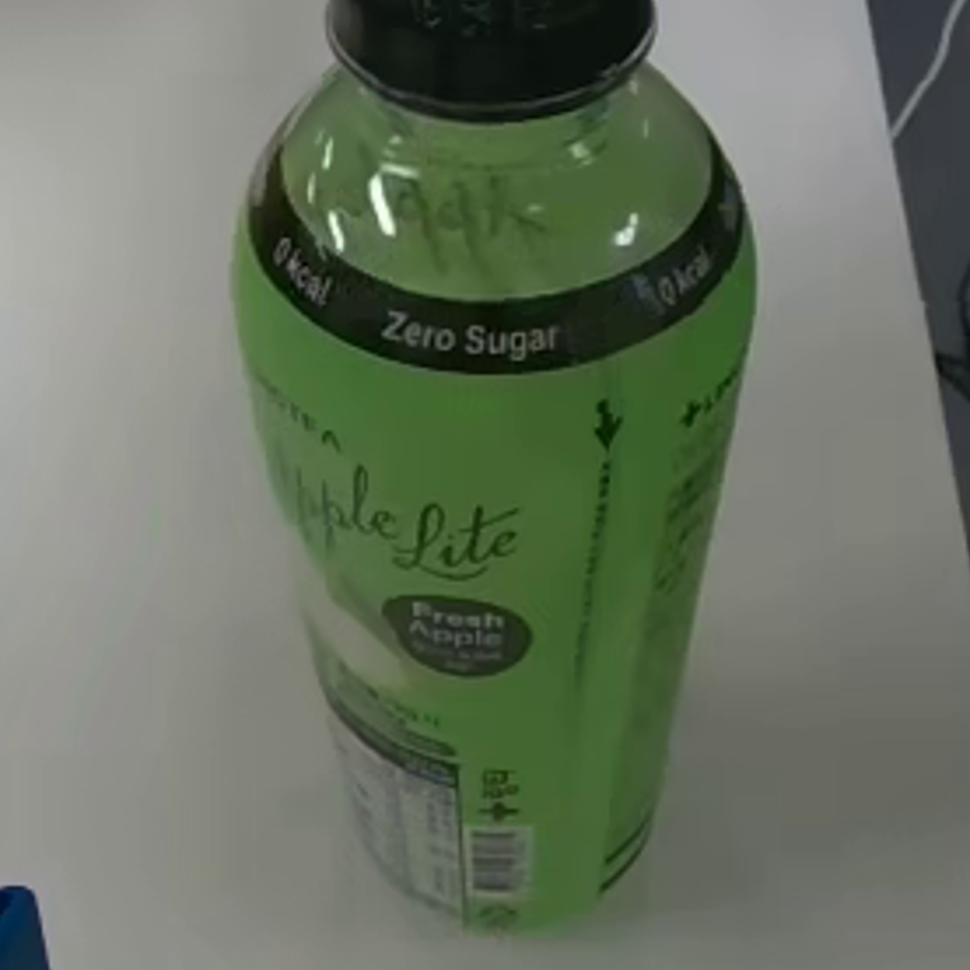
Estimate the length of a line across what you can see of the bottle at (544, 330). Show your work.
Physical span: about 5.8 cm
Edge pixels: (239, 330), (747, 330)
Apparent span = 747 - 239 = 508 px
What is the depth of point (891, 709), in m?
0.31
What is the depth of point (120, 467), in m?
0.34
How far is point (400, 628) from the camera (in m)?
0.18
